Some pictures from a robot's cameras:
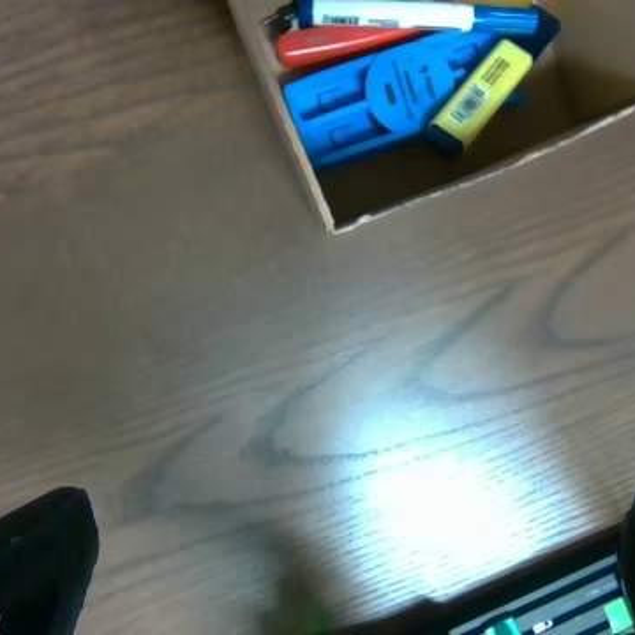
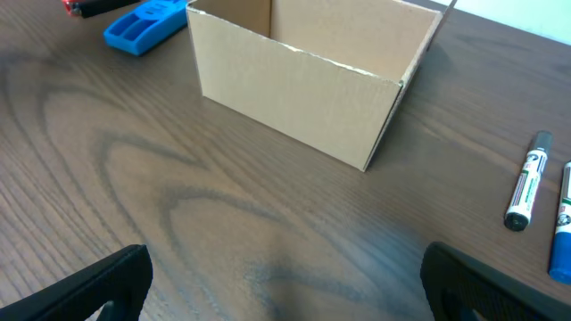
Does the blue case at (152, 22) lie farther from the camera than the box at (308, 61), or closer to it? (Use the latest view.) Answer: Farther.
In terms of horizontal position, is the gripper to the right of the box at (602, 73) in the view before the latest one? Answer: Nope.
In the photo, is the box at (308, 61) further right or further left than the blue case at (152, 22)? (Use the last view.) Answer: Right.
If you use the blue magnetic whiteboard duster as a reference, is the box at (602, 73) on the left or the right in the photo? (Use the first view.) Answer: Right.
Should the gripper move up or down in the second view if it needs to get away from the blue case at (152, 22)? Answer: Down.
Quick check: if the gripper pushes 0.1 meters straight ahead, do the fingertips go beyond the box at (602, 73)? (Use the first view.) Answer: Nope.
